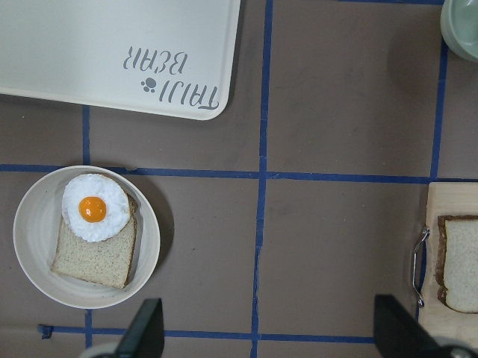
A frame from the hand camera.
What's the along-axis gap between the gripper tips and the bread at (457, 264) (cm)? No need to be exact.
30 centimeters
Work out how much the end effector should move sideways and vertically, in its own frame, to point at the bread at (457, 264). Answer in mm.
right 279 millimeters and down 90 millimeters
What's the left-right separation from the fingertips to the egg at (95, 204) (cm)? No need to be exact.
left 20 centimeters
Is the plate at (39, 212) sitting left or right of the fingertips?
left
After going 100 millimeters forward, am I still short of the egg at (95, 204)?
yes
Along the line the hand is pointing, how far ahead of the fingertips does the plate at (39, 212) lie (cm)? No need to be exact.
32 centimeters
